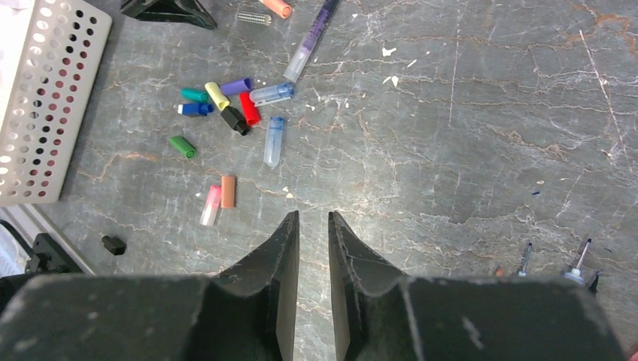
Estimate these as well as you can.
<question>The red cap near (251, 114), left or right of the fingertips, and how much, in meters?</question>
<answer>Left: 0.06 meters</answer>
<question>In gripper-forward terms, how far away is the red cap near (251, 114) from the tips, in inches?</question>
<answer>6 inches</answer>
